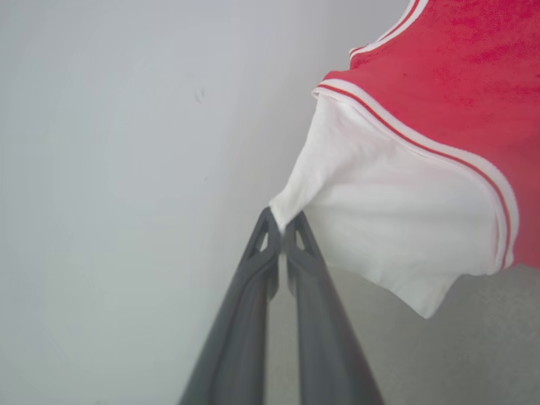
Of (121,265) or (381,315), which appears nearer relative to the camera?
(381,315)

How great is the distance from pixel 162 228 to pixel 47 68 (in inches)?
10.89

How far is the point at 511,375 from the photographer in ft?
0.783

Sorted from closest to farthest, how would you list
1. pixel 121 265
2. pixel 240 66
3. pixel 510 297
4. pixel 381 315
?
pixel 510 297
pixel 381 315
pixel 240 66
pixel 121 265

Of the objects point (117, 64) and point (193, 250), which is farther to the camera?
point (193, 250)

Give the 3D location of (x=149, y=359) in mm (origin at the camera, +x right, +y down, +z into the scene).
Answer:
(-207, 272, 495)

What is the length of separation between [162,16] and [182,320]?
0.476m

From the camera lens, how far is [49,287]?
1.559 ft

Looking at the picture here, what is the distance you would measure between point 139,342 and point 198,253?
17.5 cm

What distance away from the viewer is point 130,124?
0.409 metres

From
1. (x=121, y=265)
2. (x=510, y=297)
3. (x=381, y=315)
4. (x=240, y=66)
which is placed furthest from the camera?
(x=121, y=265)

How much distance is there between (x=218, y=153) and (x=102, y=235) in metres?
0.231

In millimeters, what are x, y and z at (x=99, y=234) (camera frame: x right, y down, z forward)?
(-274, 51, 467)

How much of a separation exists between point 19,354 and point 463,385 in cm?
69.2

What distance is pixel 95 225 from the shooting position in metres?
0.459

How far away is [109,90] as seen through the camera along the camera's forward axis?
380 millimetres

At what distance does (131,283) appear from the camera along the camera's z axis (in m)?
0.513

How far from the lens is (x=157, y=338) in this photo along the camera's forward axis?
496 mm

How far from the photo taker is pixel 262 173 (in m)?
0.499

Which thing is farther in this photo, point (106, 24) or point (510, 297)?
point (106, 24)

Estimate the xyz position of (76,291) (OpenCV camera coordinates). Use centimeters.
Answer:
(-33.3, 15.4, 49.8)

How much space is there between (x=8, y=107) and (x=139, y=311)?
353mm

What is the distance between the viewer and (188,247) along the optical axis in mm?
516
